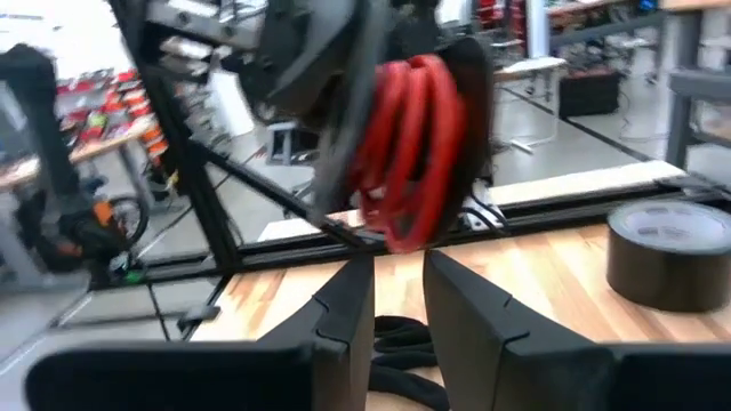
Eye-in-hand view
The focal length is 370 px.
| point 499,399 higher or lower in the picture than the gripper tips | lower |
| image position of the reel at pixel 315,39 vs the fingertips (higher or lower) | higher |
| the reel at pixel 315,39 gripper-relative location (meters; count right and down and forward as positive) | -0.029, -0.065, +0.057 |
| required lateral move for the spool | right |
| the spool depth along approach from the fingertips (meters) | 0.208 |
